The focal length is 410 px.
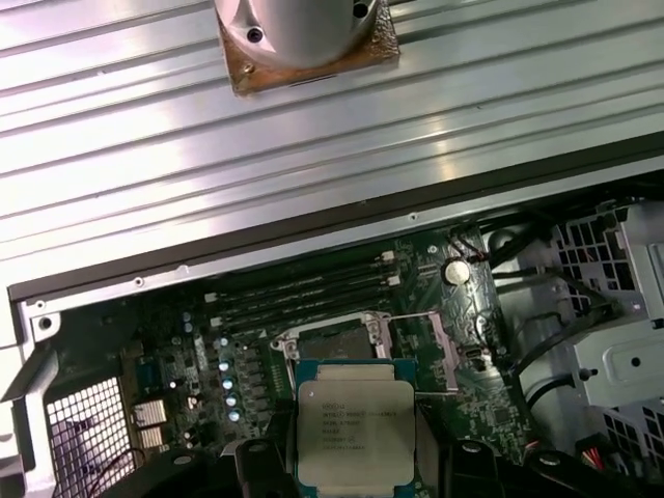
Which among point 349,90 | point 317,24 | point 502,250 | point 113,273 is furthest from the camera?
point 349,90

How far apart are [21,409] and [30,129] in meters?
0.289

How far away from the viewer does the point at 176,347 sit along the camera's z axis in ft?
1.128

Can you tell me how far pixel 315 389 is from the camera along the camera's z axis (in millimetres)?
150

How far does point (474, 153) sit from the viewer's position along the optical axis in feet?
1.224

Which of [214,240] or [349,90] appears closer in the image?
[214,240]

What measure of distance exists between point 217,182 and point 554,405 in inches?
14.05

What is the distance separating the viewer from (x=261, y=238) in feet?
0.649

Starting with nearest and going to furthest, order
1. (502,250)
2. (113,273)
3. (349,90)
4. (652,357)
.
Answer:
(113,273), (652,357), (502,250), (349,90)

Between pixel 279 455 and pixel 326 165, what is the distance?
307 mm

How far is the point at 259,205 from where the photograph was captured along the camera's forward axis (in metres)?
0.375

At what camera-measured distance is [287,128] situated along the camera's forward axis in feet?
1.250

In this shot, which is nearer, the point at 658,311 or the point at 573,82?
the point at 658,311

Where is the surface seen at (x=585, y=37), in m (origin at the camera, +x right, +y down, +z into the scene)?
(0.239, -0.203, 0.382)

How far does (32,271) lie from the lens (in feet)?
1.224

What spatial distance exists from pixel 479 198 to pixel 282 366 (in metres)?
0.217

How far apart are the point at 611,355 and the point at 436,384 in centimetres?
12.9

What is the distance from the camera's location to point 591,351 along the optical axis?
259 mm

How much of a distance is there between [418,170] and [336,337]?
0.545ft

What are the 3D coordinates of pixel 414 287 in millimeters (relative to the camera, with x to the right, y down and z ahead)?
(69, 29, 345)

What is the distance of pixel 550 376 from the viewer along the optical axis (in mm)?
350

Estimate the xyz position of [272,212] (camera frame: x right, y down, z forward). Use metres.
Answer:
(-0.054, -0.038, 0.373)

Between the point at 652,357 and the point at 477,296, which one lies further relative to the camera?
the point at 477,296
